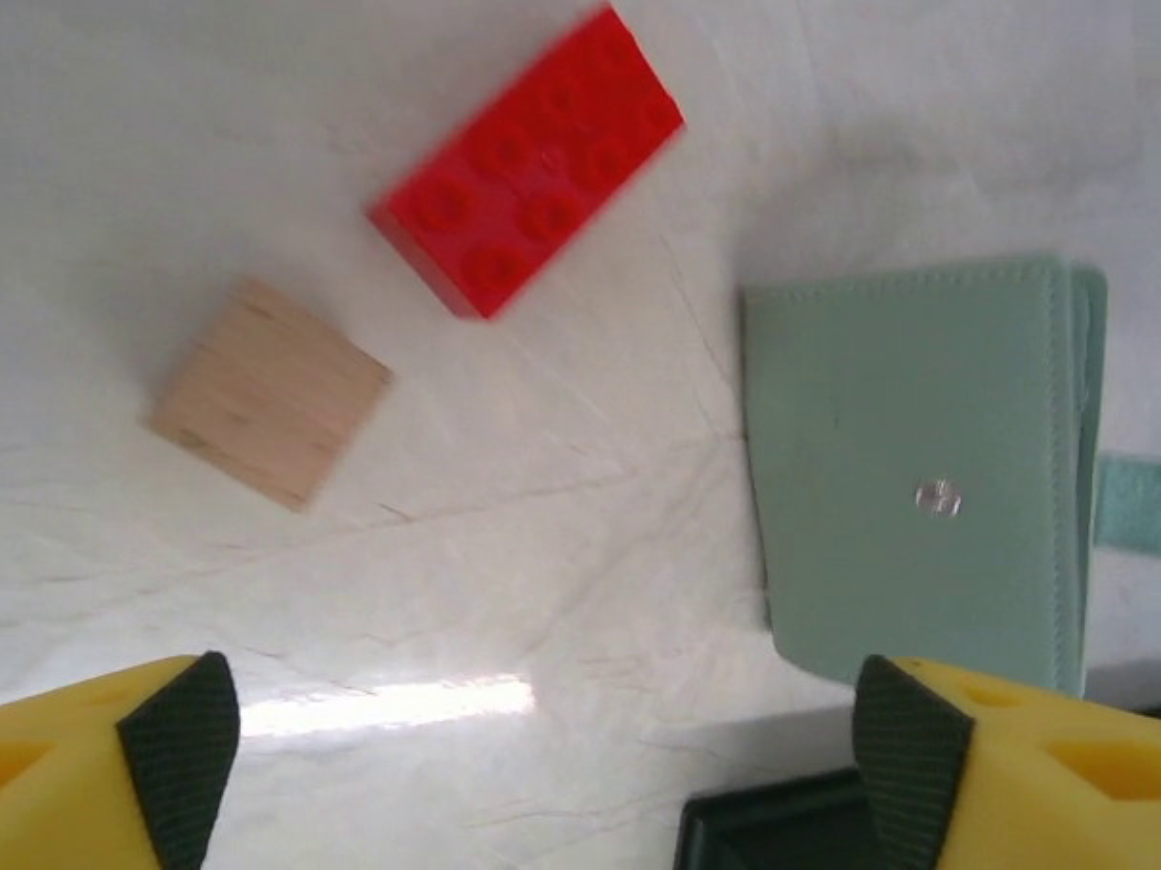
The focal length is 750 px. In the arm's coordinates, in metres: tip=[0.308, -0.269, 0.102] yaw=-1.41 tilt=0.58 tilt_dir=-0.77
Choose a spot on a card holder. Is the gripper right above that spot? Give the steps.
Card holder: at (913, 458)
Spot straight below the gripper: (368, 537)
Gap right in the image ≈ 0.113 m
Gap up in the image ≈ 0.014 m
Image right, in the arm's axes = (cos(yaw), sin(yaw)) = (cos(-1.41), sin(-1.41)) = (0.160, -0.987)
Image up, in the arm's axes = (-sin(yaw), cos(yaw)) = (0.987, 0.160)
Move = gap right * image right + gap up * image up = 0.113 * (0.160, -0.987) + 0.014 * (0.987, 0.160) = (0.032, -0.109) m
Goal = tip + move = (0.308, -0.269) + (0.032, -0.109) = (0.340, -0.378) m
Distance to move = sqrt(0.032^2 + (-0.109)^2) = 0.114 m
Lined up (within 0.02 m)? 0.114 >= 0.02, so no
